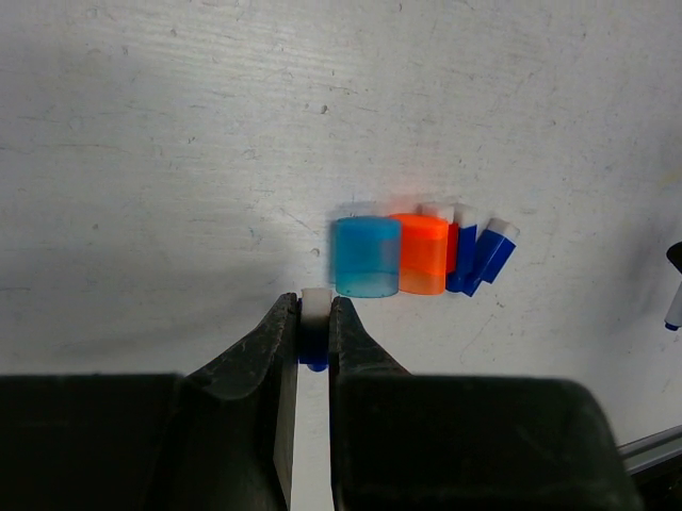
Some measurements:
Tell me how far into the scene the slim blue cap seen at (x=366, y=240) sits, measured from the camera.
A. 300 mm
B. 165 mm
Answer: B. 165 mm
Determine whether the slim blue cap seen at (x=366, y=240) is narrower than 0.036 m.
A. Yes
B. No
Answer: A. Yes
